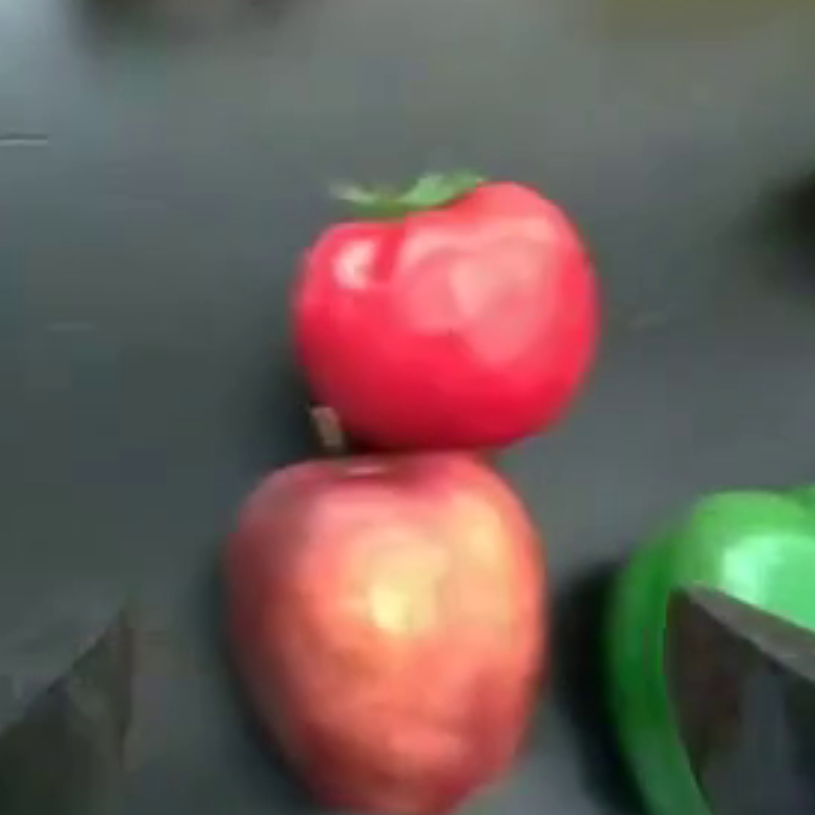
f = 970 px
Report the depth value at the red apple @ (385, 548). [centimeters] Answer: approximately 18.0 centimeters
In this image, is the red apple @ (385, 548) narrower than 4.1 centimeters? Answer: no
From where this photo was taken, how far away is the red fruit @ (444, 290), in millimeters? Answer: approximately 201 millimeters
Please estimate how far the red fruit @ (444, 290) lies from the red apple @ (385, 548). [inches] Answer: approximately 2.3 inches
